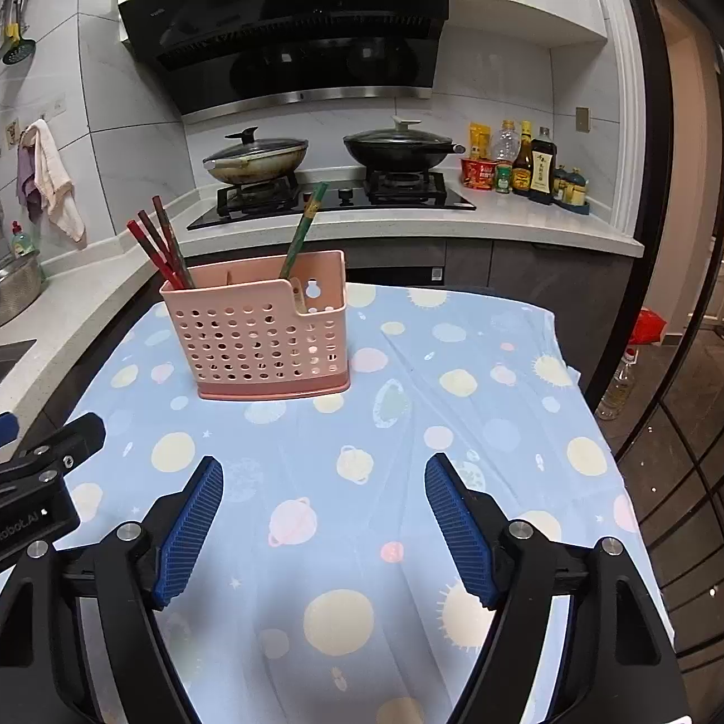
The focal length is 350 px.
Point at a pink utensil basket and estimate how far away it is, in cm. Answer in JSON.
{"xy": [249, 345], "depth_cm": 34.8}
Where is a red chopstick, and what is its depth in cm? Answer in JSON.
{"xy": [137, 232], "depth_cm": 25.4}
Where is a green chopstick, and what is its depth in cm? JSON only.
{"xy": [320, 189], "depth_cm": 29.3}
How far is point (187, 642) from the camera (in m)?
0.19
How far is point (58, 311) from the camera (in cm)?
54.7
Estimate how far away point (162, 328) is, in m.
0.54
